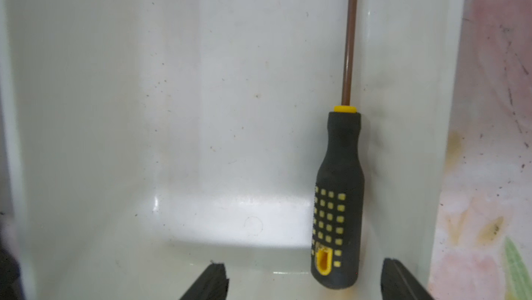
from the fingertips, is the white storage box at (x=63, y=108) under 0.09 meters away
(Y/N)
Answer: N
